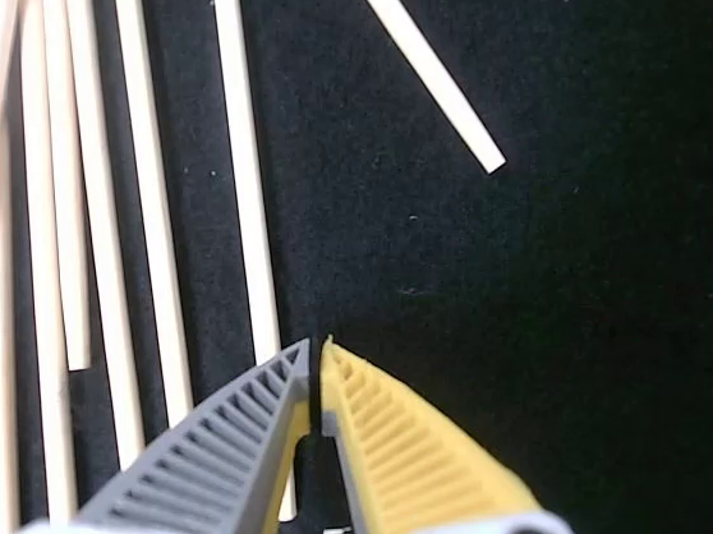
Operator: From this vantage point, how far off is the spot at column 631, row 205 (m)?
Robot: 0.138 m
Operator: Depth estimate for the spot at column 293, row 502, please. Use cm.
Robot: 14.1 cm
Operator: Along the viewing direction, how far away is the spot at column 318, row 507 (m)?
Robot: 0.142 m
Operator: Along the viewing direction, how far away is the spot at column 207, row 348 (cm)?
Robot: 14.4 cm
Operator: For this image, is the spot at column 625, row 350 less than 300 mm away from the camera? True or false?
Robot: true
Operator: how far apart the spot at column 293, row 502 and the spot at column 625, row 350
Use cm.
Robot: 8.6 cm
